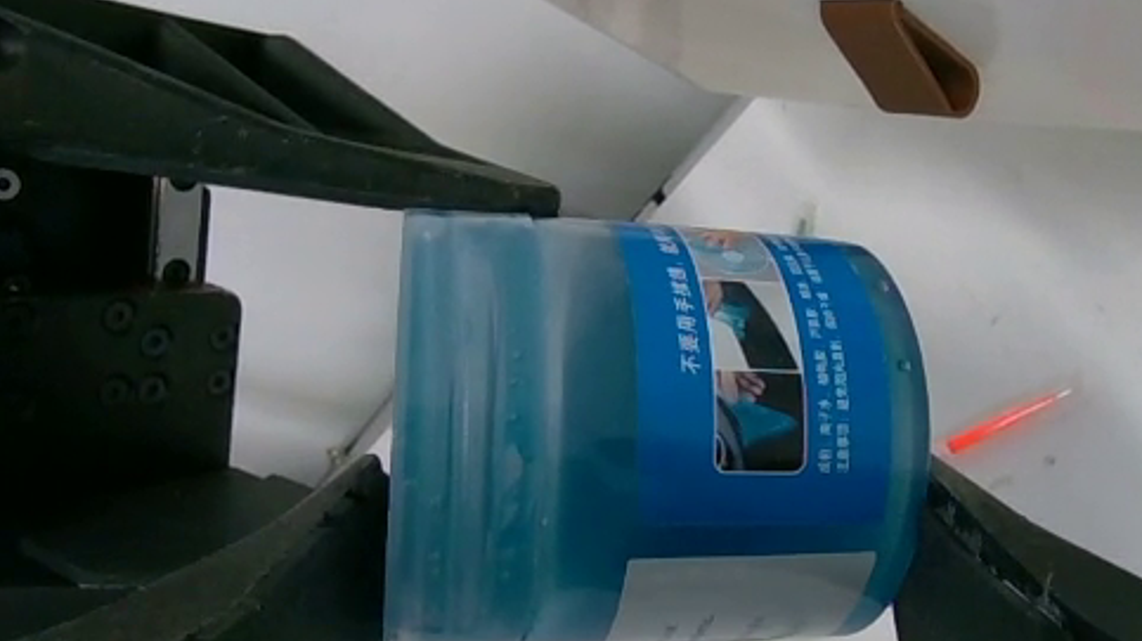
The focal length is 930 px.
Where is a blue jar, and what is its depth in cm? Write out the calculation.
Position in the image: (663, 441)
Endpoints: (396, 430), (927, 457)
Size in pixels = √((927 − 396)² + (457 − 430)²) = 532 px
Physical size ≈ 6.8 cm
Distance = focal length × physical size ÷ size in pixels = 930 × 6.8 ÷ 532 = 11.9 cm
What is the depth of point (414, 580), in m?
0.111
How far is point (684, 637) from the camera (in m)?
0.124
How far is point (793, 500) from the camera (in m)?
0.116
